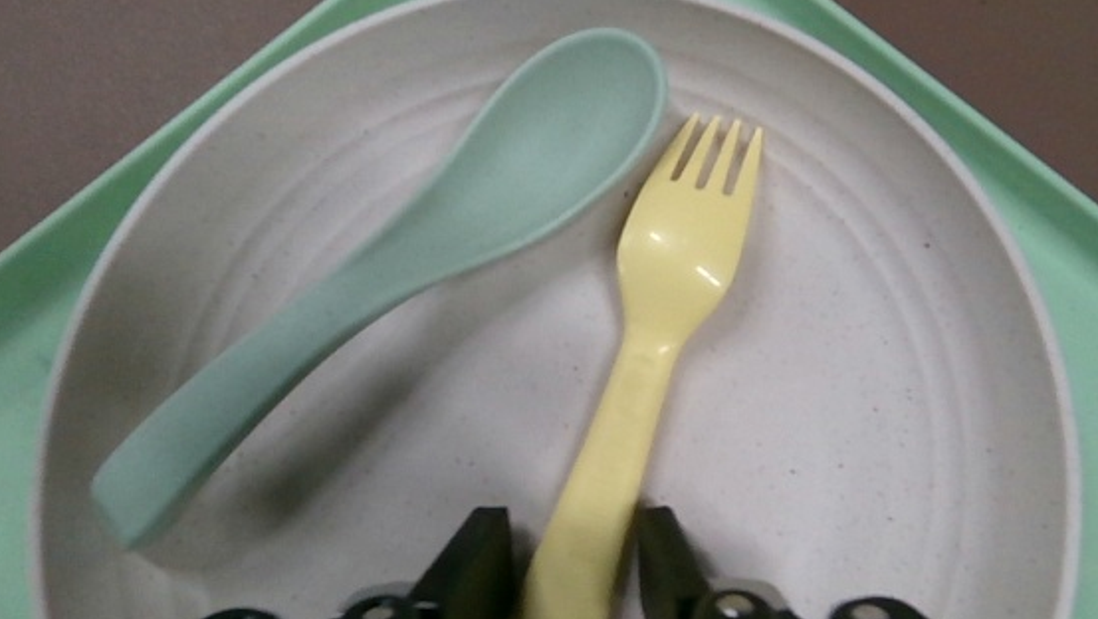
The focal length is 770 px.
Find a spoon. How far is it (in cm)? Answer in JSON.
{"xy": [425, 245], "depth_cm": 16.1}
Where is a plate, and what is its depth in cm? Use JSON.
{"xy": [880, 401], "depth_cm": 16.3}
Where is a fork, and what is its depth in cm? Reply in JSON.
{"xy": [674, 282], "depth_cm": 16.1}
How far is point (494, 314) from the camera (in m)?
0.172
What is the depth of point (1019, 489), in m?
0.146
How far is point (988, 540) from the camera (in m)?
0.147
